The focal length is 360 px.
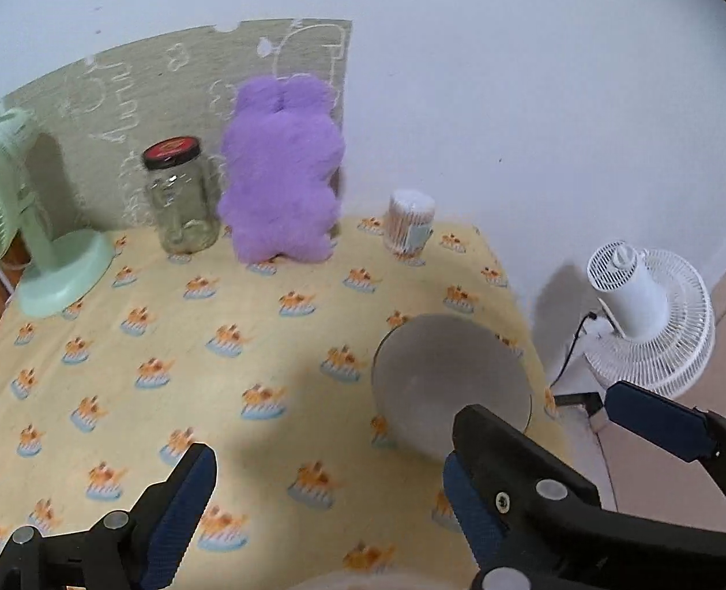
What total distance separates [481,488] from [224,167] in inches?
18.86

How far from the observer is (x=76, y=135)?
1.115 feet

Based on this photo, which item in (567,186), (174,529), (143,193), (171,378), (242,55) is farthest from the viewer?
(567,186)

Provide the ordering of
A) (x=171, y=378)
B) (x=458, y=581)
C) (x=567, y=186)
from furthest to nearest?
1. (x=567, y=186)
2. (x=171, y=378)
3. (x=458, y=581)

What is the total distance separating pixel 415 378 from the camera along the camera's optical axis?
0.275m

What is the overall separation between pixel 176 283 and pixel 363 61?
13.79 inches

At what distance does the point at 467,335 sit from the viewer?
289mm

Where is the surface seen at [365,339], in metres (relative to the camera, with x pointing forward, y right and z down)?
(0.354, 0.003, 0.045)

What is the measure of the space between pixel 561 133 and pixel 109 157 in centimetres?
65.0

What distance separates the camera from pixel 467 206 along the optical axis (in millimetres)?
527

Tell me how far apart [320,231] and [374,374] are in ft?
0.684

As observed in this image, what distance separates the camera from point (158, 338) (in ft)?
1.066

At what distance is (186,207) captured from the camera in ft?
1.212

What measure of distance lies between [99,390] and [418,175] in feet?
1.572

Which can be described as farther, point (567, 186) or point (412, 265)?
point (567, 186)

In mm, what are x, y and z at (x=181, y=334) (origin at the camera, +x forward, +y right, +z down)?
(332, -187, 36)

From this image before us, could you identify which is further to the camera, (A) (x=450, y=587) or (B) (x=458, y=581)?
(B) (x=458, y=581)

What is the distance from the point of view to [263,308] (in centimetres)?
36.8

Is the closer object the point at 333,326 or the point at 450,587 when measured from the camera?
the point at 450,587

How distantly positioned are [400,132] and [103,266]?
1.427 ft

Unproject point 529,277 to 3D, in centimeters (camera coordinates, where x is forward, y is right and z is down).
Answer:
(64.7, 32.7, -4.4)

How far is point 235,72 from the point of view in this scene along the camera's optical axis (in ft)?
1.146

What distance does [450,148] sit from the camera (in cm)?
45.8
